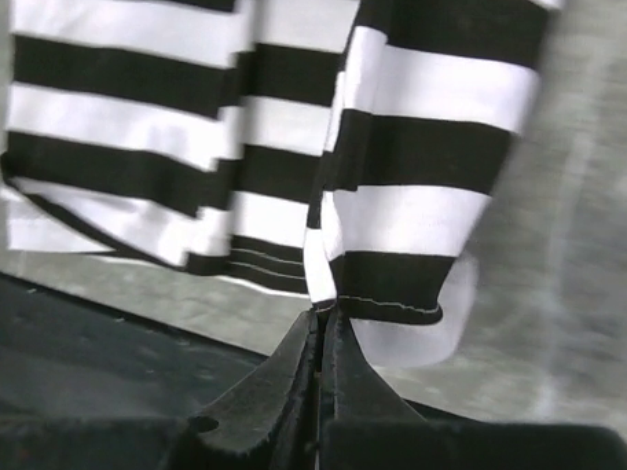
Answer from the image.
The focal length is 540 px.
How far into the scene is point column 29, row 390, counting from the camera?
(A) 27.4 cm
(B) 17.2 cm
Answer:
(A) 27.4 cm
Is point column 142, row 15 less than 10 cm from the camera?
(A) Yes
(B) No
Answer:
(B) No
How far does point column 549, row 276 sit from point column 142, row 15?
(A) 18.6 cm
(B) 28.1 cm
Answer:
(A) 18.6 cm
